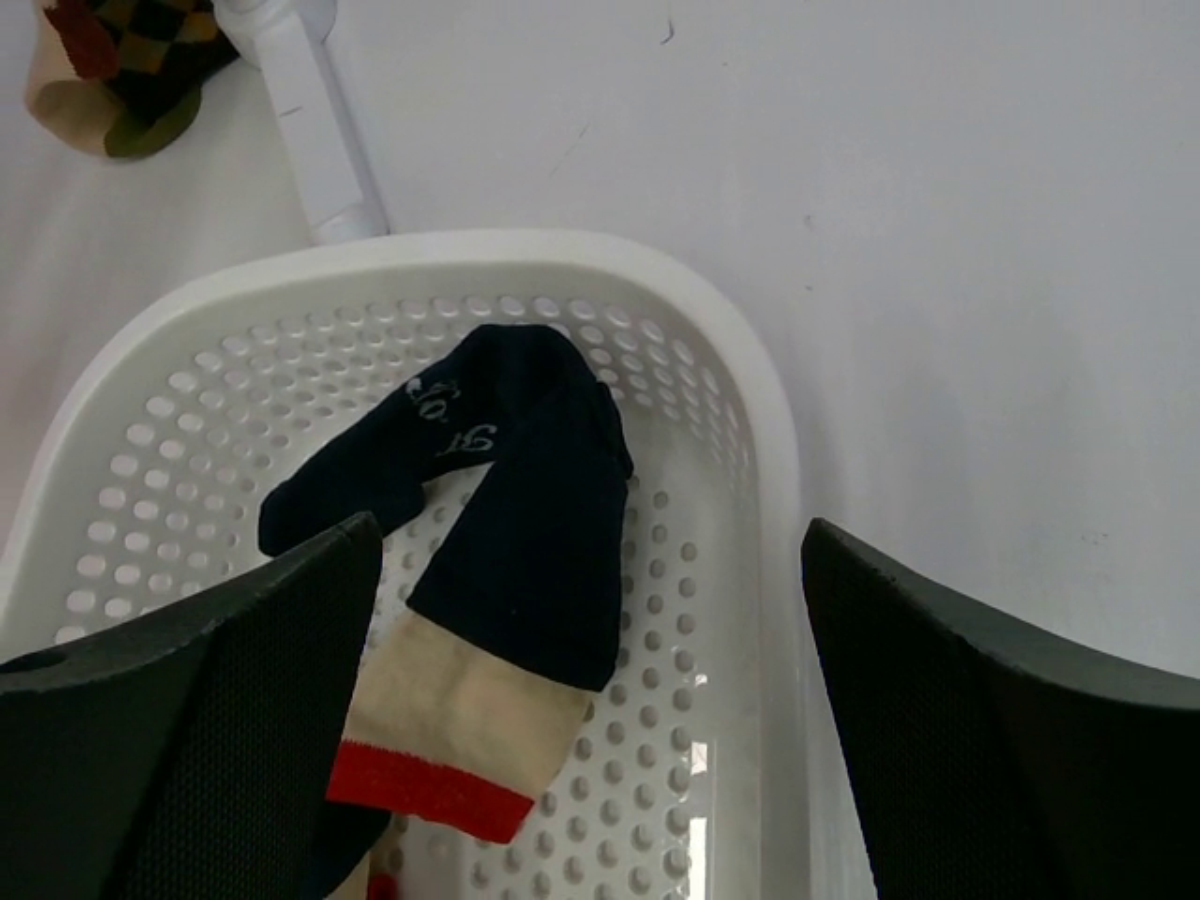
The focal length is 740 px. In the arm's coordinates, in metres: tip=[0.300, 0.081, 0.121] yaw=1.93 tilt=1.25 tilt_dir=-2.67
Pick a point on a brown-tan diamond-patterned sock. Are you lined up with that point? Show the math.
Brown-tan diamond-patterned sock: at (164, 51)
Going straight down, the gripper lands at: (690, 608)
Error right in the image ≈ -0.268 m
Error up in the image ≈ 0.301 m
Image right, in the arm's axes = (cos(yaw), sin(yaw)) = (cos(1.93), sin(1.93)) = (-0.352, 0.936)
Image up, in the arm's axes = (-sin(yaw), cos(yaw)) = (-0.936, -0.352)
Move = error right × image right + error up × image up = -0.268 × (-0.352, 0.936) + 0.301 × (-0.936, -0.352) = (-0.187, -0.357) m
New position = tip + move = (0.300, 0.081) + (-0.187, -0.357) = (0.113, -0.276) m
Length of the move = √((-0.187)² + (-0.357)²) = 0.403 m
Lined up (within 0.02 m)? 0.403 ≥ 0.02, so no
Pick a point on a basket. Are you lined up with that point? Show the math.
Basket: at (244, 370)
Going straight down, the gripper lands at: (690, 608)
Error right in the image ≈ -0.146 m
Error up in the image ≈ 0.081 m
Image right, in the arm's axes = (cos(yaw), sin(yaw)) = (cos(1.93), sin(1.93)) = (-0.352, 0.936)
Image up, in the arm's axes = (-sin(yaw), cos(yaw)) = (-0.936, -0.352)
Move = error right × image right + error up × image up = -0.146 × (-0.352, 0.936) + 0.081 × (-0.936, -0.352) = (-0.024, -0.165) m
New position = tip + move = (0.300, 0.081) + (-0.024, -0.165) = (0.276, -0.084) m
Length of the move = √((-0.024)² + (-0.165)²) = 0.167 m
Lined up (within 0.02 m)? 0.167 ≥ 0.02, so no
